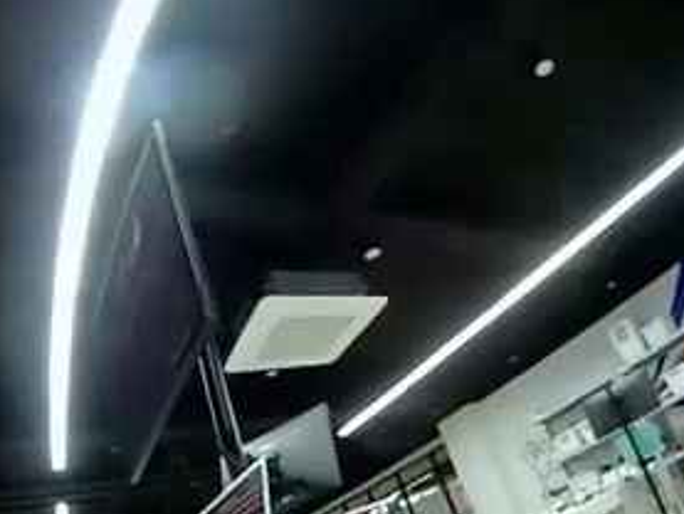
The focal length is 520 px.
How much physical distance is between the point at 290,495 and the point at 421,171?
178.3 cm

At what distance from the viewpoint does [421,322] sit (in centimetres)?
407.7

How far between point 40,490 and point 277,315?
339.4 centimetres

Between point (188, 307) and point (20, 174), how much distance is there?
2.012 metres

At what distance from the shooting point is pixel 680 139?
3.003 metres

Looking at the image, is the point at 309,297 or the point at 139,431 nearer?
the point at 139,431

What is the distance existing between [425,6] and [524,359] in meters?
4.124

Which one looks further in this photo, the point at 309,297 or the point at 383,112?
the point at 309,297

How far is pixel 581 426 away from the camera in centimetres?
451.5

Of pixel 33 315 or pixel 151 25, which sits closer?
pixel 151 25

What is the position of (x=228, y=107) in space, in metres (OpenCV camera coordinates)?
(-0.506, -0.650, 2.163)

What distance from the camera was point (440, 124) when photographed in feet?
8.386

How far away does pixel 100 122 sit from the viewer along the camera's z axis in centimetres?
177.2

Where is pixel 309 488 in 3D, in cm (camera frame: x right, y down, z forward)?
(-14.8, 87.5, 185.7)

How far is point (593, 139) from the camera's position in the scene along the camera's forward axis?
112.92 inches

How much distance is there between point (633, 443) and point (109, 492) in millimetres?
4752

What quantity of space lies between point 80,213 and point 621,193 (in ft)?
11.108

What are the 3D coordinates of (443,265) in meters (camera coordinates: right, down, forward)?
(0.697, 0.056, 3.550)

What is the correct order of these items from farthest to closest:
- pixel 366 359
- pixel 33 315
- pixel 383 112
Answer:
pixel 366 359
pixel 33 315
pixel 383 112

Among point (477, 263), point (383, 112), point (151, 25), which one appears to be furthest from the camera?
point (477, 263)

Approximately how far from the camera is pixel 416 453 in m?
4.964

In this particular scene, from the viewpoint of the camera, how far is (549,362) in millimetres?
5003

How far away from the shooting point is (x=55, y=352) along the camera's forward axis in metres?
2.780
